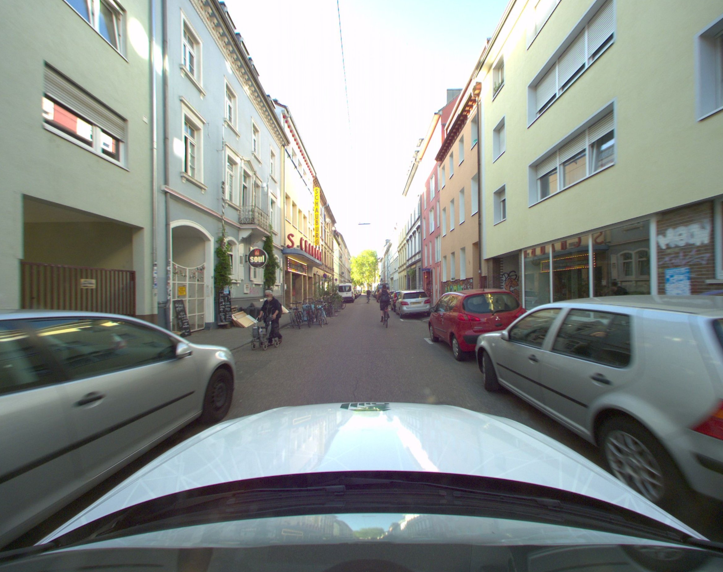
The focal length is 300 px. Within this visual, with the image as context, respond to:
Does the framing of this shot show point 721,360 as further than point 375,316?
No

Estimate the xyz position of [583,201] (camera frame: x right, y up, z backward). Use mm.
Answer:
(5764, 2152, -7757)

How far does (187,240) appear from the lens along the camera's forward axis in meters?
11.9

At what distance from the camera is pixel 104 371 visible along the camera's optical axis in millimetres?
2255

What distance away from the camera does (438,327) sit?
7853 millimetres

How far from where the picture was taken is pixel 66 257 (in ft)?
27.9

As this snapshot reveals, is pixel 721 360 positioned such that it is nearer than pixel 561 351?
Yes

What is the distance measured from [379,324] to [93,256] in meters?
10.1

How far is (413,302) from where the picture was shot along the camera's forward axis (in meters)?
16.3

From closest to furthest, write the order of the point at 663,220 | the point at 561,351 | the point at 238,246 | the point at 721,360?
1. the point at 721,360
2. the point at 561,351
3. the point at 663,220
4. the point at 238,246

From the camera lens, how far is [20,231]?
526 cm

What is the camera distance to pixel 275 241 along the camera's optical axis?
2014 centimetres

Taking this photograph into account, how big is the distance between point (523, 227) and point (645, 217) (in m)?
4.48

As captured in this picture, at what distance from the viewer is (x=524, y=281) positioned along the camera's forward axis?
10862mm

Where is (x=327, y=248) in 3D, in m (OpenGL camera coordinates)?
(-5.42, 5.87, -48.21)

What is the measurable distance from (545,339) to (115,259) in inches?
412

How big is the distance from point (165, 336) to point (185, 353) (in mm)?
278

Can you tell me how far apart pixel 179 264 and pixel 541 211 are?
1320 cm

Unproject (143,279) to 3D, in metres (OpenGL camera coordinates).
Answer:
(-5.98, 0.17, -8.19)

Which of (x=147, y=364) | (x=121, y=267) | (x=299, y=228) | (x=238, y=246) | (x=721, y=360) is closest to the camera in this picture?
(x=721, y=360)

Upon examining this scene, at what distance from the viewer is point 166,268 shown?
29.4 feet

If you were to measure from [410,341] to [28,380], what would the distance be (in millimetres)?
8108

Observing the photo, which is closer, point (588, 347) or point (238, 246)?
point (588, 347)
